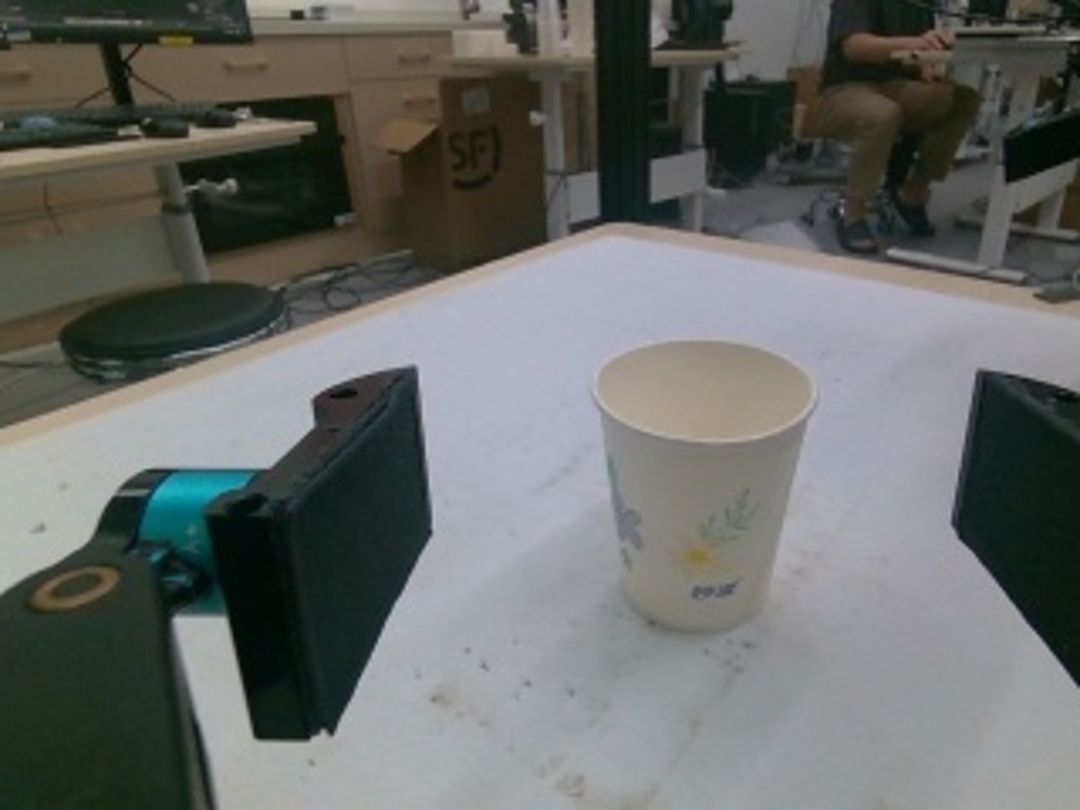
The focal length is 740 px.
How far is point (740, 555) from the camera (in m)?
0.229
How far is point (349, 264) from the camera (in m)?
2.803
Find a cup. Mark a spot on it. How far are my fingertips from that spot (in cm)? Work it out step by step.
Where the fingertips would meet: at (690, 453), depth ≈ 11.4 cm
Cup: at (703, 480), depth ≈ 20.9 cm
Forward = object depth - fingertip depth = 20.9 - 11.4 = 9.5 cm
Right of the fingertips ≈ 1.2 cm
Down from the fingertips ≈ 1.4 cm
Straight-line distance = sqrt(forward^2 + right^2 + down^2) = sqrt(9.5^2 + 1.2^2 + 1.4^2) = 9.7 cm
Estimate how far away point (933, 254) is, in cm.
283.6
